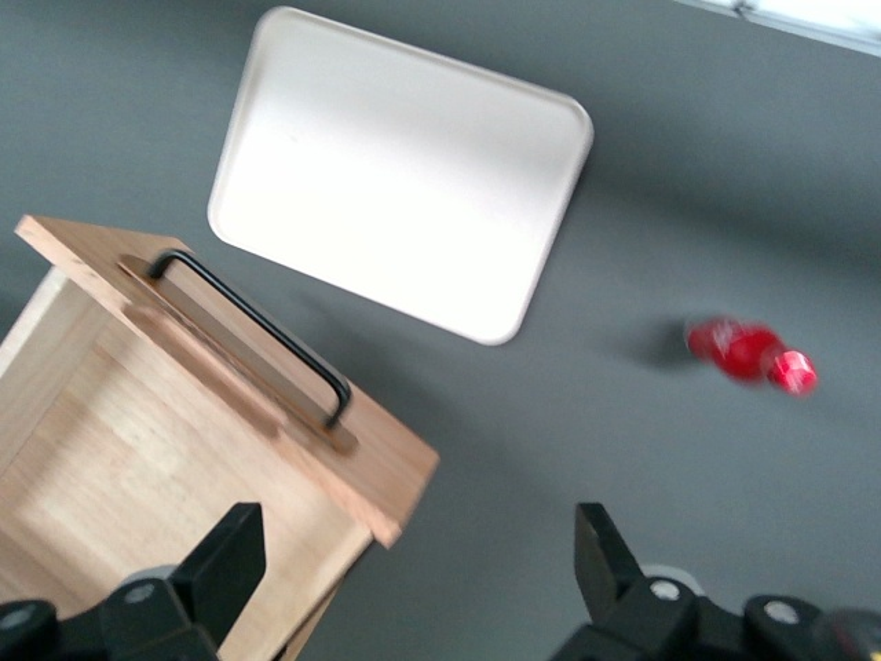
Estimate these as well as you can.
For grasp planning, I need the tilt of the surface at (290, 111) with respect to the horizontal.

0°.

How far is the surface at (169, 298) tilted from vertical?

0°.

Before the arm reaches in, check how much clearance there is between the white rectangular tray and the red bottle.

6.5 in.

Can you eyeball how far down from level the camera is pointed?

80°.

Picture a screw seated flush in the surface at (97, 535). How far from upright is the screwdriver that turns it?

3°.

